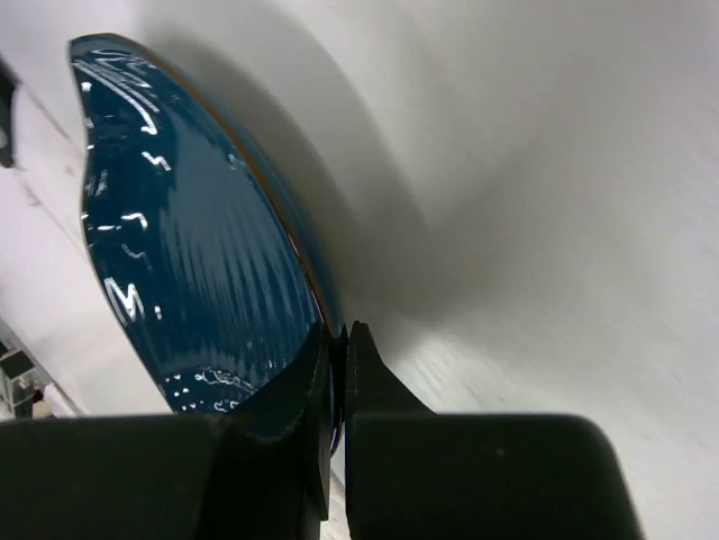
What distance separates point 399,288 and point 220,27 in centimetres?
9.9

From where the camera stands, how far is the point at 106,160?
0.190 meters

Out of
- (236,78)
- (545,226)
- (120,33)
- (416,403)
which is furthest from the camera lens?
(120,33)

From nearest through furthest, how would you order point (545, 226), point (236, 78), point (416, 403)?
point (416, 403), point (545, 226), point (236, 78)

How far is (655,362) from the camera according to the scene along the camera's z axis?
11.0cm

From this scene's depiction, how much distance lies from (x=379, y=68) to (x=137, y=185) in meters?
0.128

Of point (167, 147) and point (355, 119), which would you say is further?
point (167, 147)

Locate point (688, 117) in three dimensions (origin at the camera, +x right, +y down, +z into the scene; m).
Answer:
(0.062, -0.030, 0.083)

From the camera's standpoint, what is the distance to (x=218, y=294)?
0.191 meters

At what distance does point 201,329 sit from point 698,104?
0.194 m

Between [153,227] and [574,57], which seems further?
[153,227]

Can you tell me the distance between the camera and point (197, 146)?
0.530 feet

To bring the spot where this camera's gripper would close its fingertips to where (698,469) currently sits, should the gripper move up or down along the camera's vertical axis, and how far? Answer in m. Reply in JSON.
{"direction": "down", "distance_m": 0.034}

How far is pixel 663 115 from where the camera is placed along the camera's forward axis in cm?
8.5

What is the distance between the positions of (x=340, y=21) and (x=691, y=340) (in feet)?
0.378

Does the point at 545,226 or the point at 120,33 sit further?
the point at 120,33

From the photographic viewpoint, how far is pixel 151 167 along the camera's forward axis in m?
0.181

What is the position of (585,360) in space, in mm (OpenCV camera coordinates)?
(62, 24, 121)

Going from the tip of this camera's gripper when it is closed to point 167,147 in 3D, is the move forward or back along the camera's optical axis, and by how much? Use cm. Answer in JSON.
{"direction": "forward", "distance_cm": 2.2}

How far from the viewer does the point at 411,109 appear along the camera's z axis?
4.47 inches

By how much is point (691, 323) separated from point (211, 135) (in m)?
0.150

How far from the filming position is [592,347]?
11.8 centimetres

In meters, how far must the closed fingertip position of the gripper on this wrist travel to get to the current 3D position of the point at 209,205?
0.074

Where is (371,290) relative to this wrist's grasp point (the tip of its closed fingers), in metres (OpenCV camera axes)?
(0.009, -0.013, 0.006)

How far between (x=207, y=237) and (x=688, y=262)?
0.159 meters

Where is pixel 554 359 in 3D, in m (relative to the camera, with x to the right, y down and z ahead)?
(0.055, 0.025, 0.127)

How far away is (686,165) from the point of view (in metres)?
0.087
